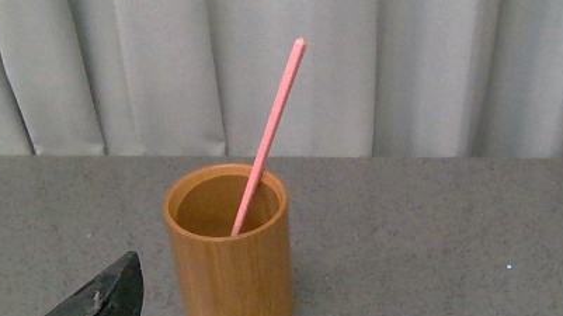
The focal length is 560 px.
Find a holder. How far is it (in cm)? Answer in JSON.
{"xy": [230, 268], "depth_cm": 34.6}
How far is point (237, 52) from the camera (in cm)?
60.9
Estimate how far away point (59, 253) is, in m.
0.51
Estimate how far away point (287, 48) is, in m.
0.59
